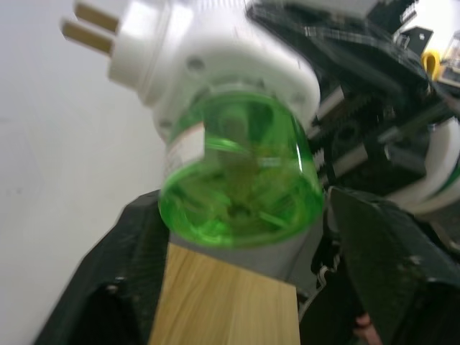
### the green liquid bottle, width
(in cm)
roughly 4.2 cm

